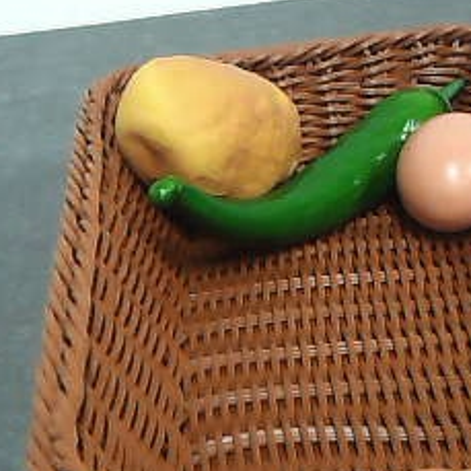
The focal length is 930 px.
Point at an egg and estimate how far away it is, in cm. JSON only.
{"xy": [453, 165], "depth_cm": 35.7}
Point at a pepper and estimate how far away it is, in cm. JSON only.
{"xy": [352, 175], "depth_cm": 38.0}
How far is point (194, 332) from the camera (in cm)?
34.4
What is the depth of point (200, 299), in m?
0.360
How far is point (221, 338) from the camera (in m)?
0.338
